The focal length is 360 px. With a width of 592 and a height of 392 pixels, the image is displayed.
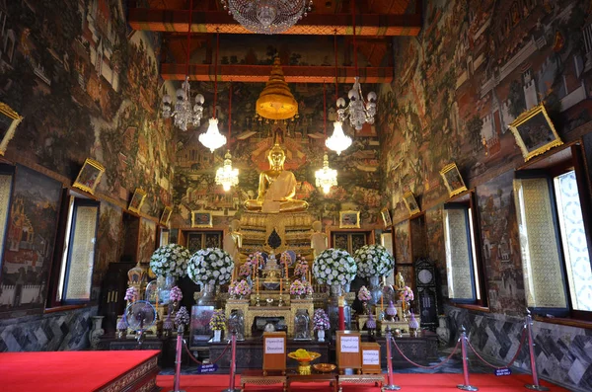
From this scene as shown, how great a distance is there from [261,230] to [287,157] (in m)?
5.03

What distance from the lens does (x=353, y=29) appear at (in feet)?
31.2

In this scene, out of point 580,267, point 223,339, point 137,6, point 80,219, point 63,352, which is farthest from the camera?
point 137,6

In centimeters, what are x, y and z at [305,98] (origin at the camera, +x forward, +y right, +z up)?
(1382, 36, 374)

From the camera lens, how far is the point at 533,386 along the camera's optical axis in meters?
4.25

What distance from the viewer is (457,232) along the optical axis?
7801mm

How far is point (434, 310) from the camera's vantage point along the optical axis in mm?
7945

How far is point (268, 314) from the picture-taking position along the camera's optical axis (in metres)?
5.80

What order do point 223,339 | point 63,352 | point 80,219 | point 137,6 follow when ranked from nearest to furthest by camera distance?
point 63,352, point 223,339, point 80,219, point 137,6

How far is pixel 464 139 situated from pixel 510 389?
14.9 feet

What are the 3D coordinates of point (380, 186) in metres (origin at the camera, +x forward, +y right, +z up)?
(13.23, 3.09, 0.36)

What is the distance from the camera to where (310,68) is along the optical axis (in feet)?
39.2

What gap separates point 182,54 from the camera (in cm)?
1349

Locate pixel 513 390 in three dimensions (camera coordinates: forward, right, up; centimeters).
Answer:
(416, 251, -224)

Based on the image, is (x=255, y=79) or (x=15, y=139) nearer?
(x=15, y=139)

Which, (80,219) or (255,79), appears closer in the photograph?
(80,219)

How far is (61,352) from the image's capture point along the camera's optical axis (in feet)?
12.9

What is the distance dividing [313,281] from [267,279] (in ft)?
5.40

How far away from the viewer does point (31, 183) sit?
17.3 feet

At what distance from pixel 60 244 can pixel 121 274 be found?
1.78 meters

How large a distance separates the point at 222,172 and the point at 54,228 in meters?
3.99

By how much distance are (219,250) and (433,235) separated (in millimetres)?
5129
